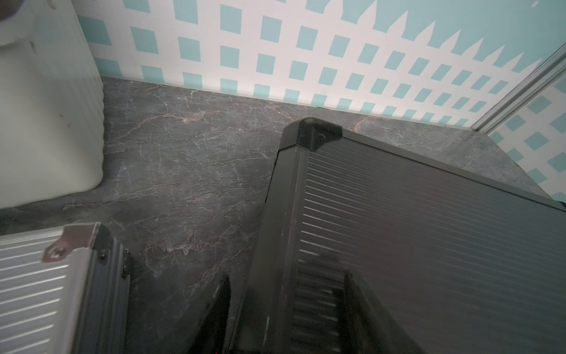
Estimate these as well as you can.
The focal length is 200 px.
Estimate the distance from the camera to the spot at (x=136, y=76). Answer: Roughly 322 millimeters.
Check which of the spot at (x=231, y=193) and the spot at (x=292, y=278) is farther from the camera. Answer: The spot at (x=231, y=193).
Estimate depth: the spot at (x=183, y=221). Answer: Roughly 192 millimeters.
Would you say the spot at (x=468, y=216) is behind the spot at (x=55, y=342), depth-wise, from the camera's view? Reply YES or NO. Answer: YES.
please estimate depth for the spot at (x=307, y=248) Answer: Roughly 105 millimeters.
